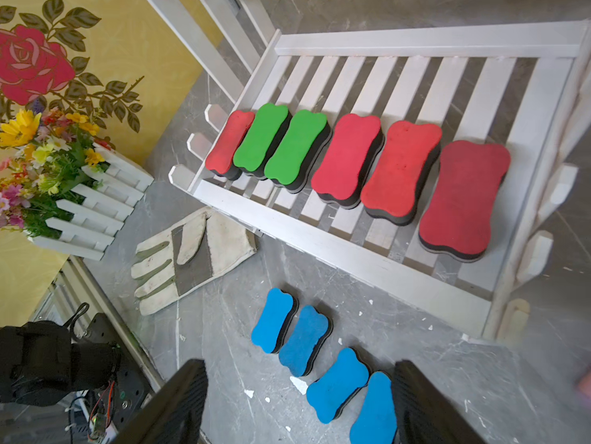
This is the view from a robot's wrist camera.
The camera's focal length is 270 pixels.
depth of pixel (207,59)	26.5 centimetres
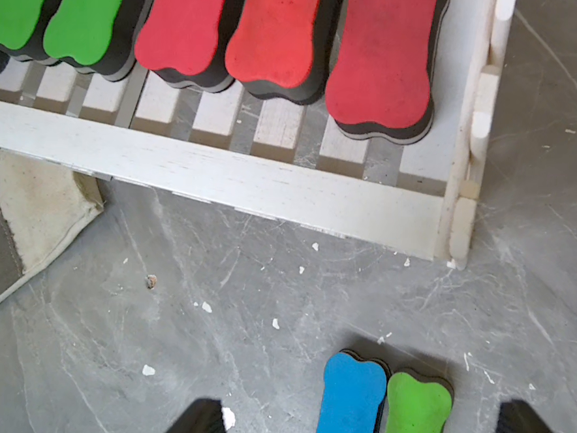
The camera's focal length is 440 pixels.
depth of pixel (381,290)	29.3 centimetres
